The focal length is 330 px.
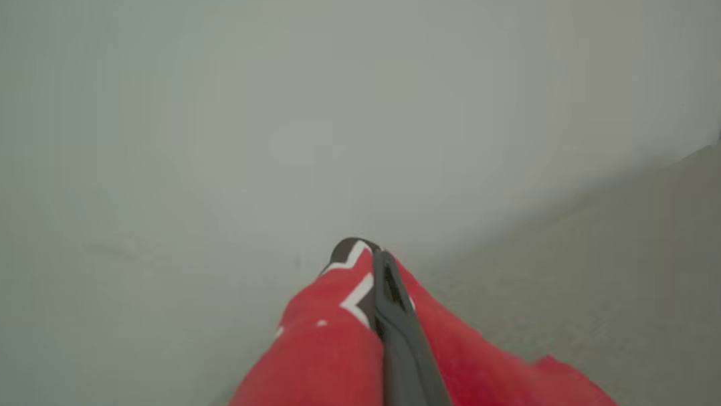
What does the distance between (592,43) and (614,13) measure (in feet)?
0.17

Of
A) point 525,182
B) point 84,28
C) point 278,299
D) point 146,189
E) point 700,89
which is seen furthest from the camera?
point 700,89

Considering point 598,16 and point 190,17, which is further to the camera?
point 598,16

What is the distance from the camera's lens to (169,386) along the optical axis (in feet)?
1.21

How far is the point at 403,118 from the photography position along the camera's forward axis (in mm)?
385

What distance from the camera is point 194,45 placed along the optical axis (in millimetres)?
290

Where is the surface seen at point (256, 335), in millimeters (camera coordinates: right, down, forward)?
(-132, 165, 395)

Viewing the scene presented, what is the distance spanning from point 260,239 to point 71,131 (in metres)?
0.18

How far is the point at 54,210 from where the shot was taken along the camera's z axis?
0.28 m

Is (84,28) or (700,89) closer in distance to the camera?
(84,28)

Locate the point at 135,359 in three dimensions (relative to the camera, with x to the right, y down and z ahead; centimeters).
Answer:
(-24.9, 17.2, 34.3)

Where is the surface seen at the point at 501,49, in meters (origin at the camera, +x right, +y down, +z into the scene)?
(0.168, -0.183, 0.402)

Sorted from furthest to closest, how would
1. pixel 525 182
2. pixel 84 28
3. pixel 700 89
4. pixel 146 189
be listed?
pixel 700 89 → pixel 525 182 → pixel 146 189 → pixel 84 28

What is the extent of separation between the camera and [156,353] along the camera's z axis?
352mm

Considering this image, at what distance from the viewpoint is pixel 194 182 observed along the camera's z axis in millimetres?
320

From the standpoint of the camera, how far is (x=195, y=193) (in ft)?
1.06

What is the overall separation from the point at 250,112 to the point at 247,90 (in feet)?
0.06

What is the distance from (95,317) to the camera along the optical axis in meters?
0.32

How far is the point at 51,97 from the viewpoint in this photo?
10.29 inches

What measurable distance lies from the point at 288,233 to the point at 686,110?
77.2cm

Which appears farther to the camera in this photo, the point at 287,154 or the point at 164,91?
the point at 287,154

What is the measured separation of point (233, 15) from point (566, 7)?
0.39 metres

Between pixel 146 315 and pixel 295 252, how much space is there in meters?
0.17
